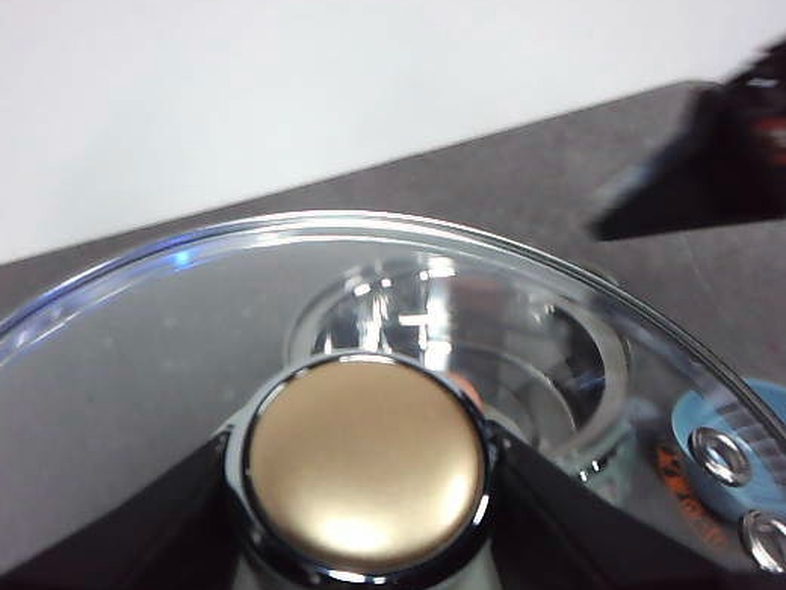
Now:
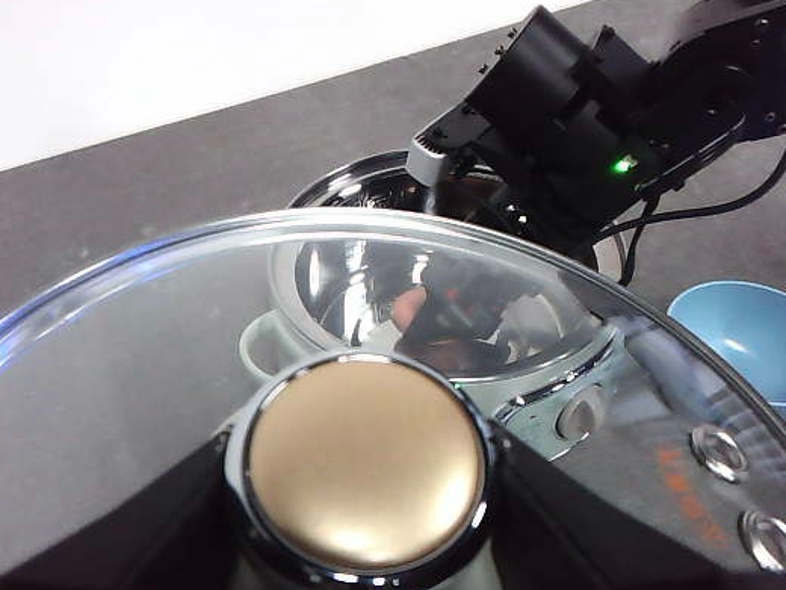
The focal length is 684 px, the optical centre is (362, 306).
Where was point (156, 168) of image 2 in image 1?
hidden
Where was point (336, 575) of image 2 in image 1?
moved
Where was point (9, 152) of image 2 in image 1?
[39, 239]
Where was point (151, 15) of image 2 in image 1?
[181, 116]
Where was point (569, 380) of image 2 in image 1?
hidden
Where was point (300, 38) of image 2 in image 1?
[319, 137]
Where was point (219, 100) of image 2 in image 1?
[242, 193]
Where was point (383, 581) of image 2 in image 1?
moved
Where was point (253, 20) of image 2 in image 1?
[276, 120]
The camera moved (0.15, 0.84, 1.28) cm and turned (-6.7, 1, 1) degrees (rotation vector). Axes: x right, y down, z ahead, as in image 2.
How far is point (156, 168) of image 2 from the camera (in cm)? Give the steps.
Same point in image 1: hidden, so can't triangulate
Estimated depth ≈ 79.3 cm
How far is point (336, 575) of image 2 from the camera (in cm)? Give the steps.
Same point in image 1: it moved, so can't triangulate
Estimated depth ≈ 9.1 cm
